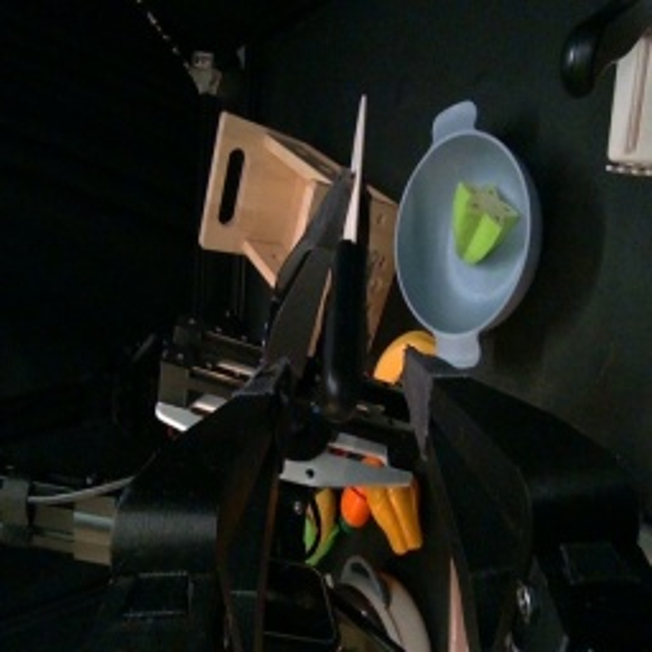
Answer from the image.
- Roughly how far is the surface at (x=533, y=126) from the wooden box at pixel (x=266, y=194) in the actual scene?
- 35.4cm.
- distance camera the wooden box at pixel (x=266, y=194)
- 57.3cm.
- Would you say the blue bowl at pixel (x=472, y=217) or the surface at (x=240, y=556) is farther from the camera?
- The blue bowl at pixel (x=472, y=217).
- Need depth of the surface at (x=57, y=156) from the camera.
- 71.3cm.
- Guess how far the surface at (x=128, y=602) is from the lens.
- 7.1cm.
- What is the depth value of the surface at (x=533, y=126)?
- 33.7cm.
